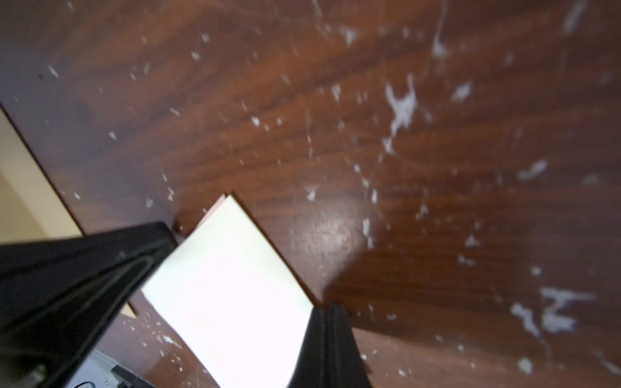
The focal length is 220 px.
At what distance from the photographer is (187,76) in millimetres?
95

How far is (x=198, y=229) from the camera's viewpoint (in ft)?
0.399

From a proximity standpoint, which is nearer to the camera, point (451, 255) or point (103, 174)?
point (451, 255)

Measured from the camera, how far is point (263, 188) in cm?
9.5

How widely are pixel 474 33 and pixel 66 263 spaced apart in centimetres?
16.4

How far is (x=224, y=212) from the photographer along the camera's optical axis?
10.9 cm

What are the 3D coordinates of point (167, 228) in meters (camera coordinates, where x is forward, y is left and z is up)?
(0.130, 0.087, -0.019)

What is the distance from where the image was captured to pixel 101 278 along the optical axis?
3.80 inches

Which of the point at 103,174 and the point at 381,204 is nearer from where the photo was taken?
the point at 381,204

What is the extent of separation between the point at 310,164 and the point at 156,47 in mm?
88

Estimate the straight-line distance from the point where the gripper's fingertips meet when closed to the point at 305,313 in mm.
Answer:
11

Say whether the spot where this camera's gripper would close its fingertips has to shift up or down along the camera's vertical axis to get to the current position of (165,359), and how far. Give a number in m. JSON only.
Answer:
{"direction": "down", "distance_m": 0.098}

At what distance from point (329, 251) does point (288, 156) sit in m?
0.039

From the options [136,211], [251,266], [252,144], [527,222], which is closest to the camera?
[527,222]

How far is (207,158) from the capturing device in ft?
0.341

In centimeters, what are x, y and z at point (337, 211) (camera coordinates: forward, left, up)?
(8.3, -0.9, -0.6)

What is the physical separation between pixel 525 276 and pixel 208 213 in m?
0.128

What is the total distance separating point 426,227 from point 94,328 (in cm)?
15.5

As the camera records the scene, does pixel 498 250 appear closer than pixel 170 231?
Yes

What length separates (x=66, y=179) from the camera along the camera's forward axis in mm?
182

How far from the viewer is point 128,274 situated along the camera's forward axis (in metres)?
0.108

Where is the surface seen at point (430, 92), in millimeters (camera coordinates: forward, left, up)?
(61, -33, 26)

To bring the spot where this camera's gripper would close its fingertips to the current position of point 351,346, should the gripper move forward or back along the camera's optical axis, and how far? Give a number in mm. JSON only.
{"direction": "back", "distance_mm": 25}

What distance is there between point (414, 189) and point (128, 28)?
142 millimetres

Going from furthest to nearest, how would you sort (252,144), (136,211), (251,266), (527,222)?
(136,211) → (251,266) → (252,144) → (527,222)

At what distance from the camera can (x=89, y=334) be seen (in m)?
0.104

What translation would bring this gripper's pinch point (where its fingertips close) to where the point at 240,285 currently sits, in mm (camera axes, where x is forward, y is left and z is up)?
(25, 41, 4)
